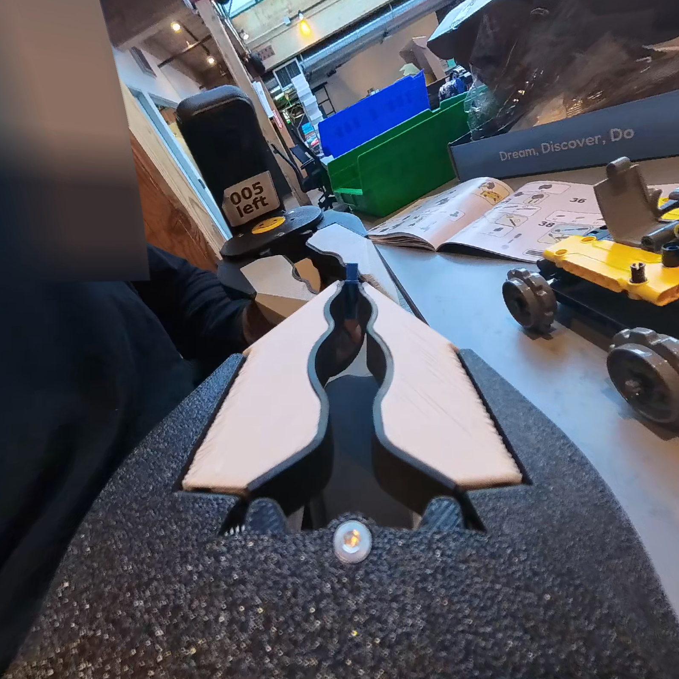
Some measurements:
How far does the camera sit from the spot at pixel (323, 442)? ~73 mm
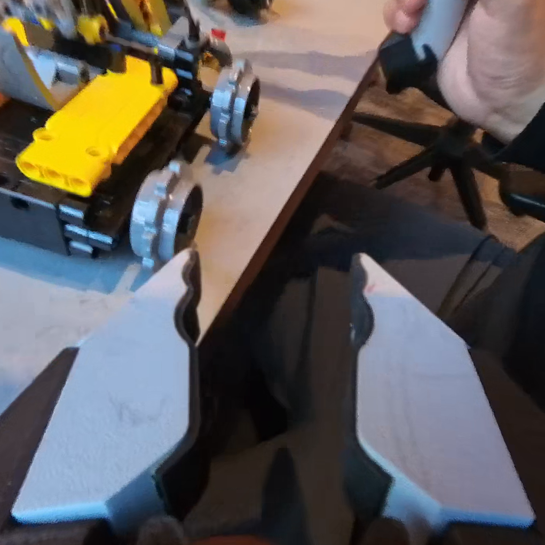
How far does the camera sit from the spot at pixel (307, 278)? ~305 mm
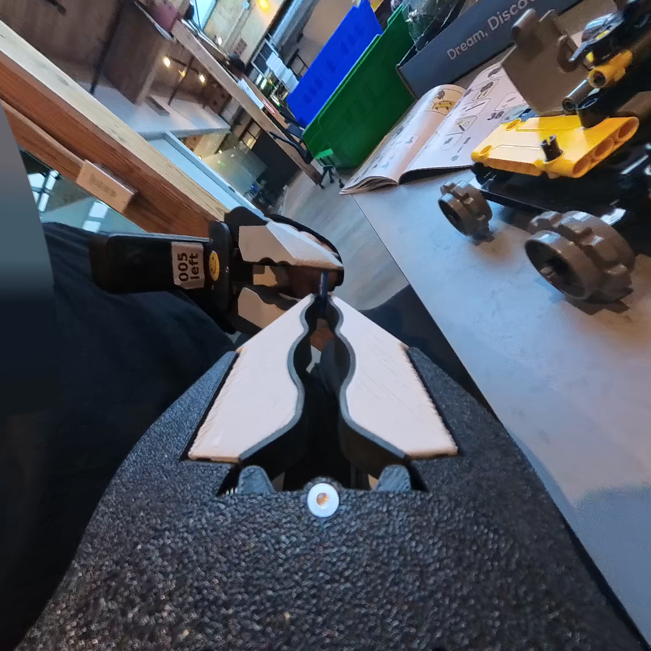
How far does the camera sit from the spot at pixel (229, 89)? ~4239 mm
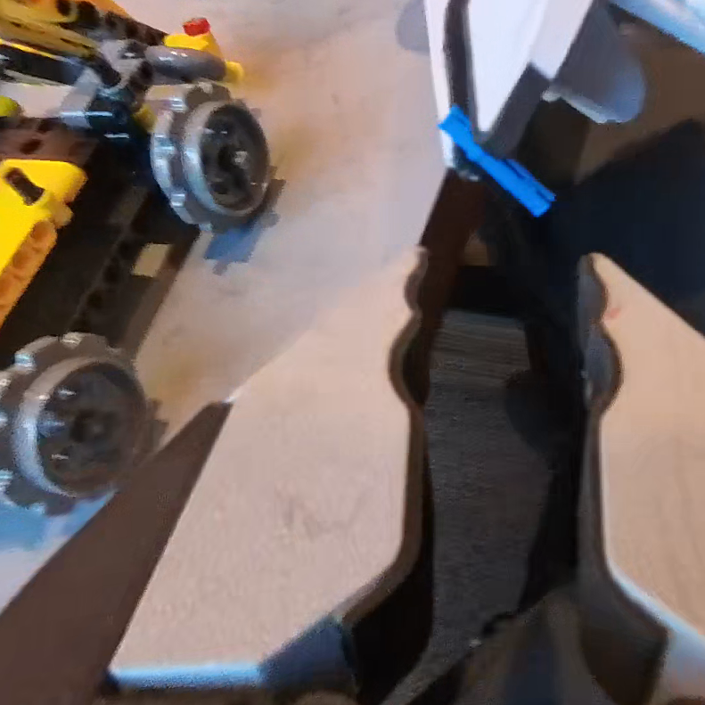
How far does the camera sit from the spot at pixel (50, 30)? ~220 mm
